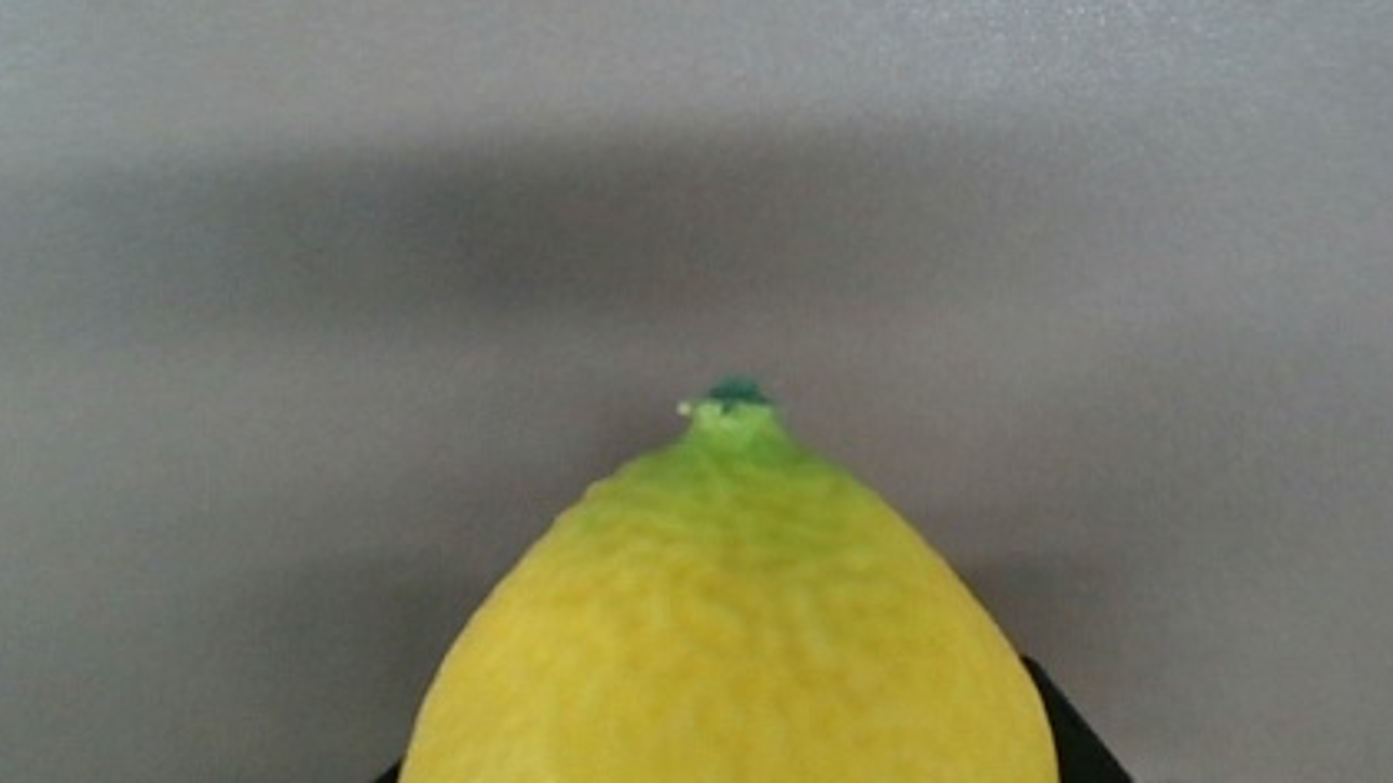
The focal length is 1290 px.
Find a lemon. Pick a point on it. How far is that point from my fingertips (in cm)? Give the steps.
Where the fingertips would meet: at (776, 698), depth ≈ 16.4 cm
Lemon: at (731, 771), depth ≈ 9.3 cm
Forward = object depth − fingertip depth = 9.3 − 16.4 = -7.1 cm
Right of the fingertips ≈ 0.1 cm
Down from the fingertips ≈ -2.0 cm
Total distance = √(forward² + right² + down²) = √((-7.1)² + 0.1² + (-2.0)²) = 7.4 cm
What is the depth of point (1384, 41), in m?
0.190
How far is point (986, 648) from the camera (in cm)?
11.4
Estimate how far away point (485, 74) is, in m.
0.193
